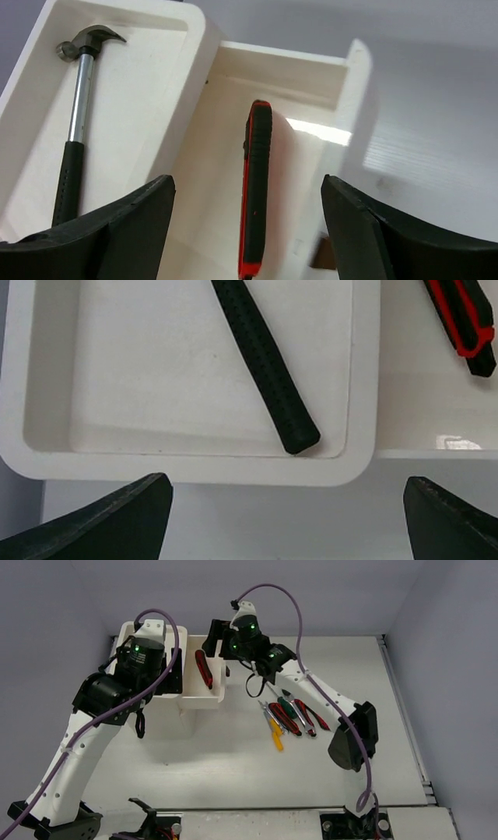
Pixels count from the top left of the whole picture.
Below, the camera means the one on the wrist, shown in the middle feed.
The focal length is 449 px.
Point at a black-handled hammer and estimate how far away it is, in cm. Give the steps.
Position in the image: (245, 323)
Edge pixels: (221, 306), (249, 292)
Size in the image = sqrt((249 - 221)^2 + (306 - 292)^2) = 31 px
Physical size ≈ 1.7 cm
Distance from the camera = focal length * physical size / size in the image = 449 * 1.7 / 31 = 24.6 cm
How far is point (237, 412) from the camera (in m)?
0.254
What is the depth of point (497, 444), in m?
0.315
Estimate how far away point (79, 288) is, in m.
0.266
